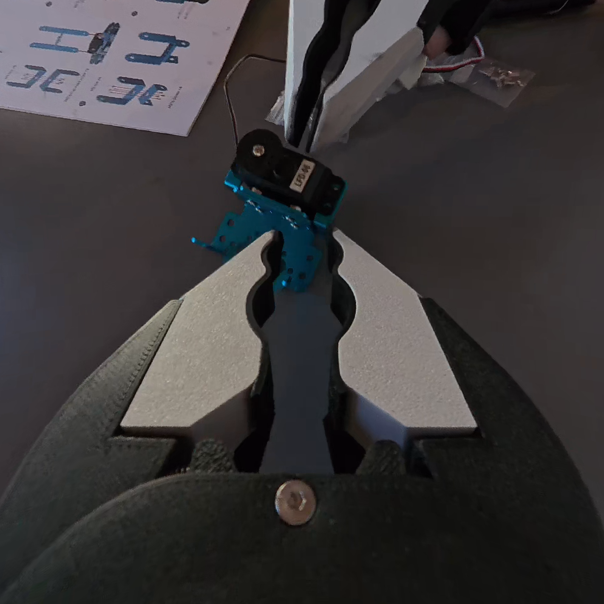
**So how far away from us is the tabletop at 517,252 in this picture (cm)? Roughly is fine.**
18 centimeters, roughly.

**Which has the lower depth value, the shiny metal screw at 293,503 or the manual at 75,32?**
Closer: the shiny metal screw

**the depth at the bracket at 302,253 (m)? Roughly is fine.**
It's 0.17 meters away.

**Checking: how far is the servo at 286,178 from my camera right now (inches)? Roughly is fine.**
Estimated at 6 inches.

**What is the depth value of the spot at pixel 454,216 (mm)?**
Looks like 185 millimeters.

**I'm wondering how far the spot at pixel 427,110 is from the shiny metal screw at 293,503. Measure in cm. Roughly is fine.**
They're about 24 centimeters apart.

